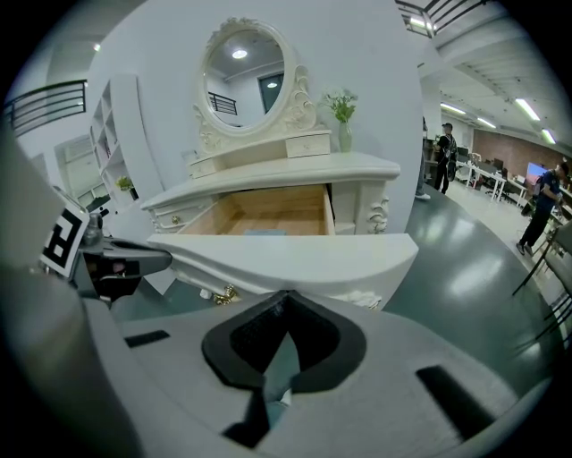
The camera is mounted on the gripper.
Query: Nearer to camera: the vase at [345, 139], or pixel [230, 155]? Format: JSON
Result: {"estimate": "vase at [345, 139]"}
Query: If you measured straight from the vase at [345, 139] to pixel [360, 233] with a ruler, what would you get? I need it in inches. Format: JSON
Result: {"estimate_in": 16.3}
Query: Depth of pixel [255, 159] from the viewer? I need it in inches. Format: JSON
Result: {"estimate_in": 24.7}
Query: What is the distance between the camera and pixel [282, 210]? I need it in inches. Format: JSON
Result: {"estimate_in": 16.2}
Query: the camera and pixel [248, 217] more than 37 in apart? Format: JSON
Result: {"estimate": false}
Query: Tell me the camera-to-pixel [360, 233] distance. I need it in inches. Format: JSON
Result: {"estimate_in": 13.1}
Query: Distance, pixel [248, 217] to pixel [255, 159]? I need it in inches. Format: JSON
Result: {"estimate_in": 14.7}
